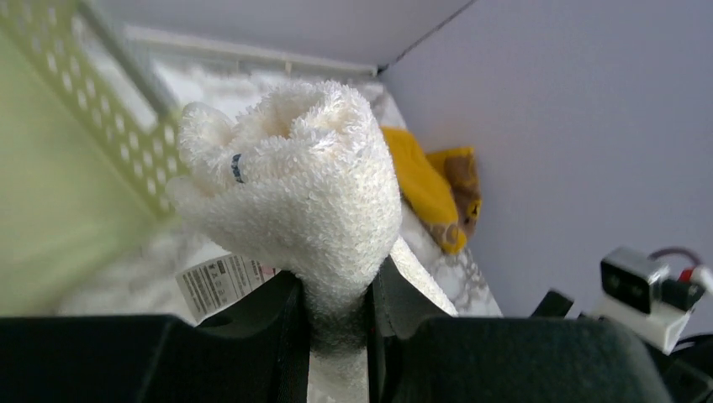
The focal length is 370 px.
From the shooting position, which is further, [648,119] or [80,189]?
[648,119]

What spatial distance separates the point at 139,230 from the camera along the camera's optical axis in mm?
264

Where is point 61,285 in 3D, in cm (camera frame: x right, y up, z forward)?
(-17.9, -4.7, 21.6)

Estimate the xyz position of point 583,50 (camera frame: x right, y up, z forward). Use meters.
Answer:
(0.359, 0.249, 0.578)

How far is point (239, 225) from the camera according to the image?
3.77 inches

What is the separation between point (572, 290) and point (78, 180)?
73.7 centimetres

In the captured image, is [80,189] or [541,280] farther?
[541,280]

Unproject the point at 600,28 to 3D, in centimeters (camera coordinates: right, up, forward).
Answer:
(37.4, 27.7, 56.0)

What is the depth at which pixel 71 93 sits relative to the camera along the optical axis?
251mm

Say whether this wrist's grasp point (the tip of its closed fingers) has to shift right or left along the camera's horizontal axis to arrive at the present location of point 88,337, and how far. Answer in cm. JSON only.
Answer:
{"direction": "left", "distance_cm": 1.7}

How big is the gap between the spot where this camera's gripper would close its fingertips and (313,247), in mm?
56

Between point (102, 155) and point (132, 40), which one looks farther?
point (102, 155)

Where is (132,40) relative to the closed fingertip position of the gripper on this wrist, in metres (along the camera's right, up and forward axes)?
(-0.136, 0.123, 0.078)

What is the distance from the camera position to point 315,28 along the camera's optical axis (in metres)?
0.486

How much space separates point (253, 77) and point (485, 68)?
43.3cm

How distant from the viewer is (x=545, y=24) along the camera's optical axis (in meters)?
0.596

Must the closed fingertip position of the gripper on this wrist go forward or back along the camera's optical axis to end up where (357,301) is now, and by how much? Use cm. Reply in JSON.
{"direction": "back", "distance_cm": 4.3}

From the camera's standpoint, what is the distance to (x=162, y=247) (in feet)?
0.894

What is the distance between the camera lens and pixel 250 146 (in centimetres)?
9.5

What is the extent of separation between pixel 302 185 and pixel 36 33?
27.9 cm

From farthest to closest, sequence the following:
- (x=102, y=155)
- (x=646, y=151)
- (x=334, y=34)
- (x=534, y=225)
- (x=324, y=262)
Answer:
(x=534, y=225), (x=646, y=151), (x=334, y=34), (x=102, y=155), (x=324, y=262)

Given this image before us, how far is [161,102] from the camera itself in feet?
0.753

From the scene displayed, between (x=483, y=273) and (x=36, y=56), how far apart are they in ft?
2.377

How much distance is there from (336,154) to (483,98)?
657mm

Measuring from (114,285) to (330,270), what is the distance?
21.2 centimetres

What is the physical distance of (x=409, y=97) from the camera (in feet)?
2.446

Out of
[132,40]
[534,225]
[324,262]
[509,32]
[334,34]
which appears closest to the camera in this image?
[324,262]
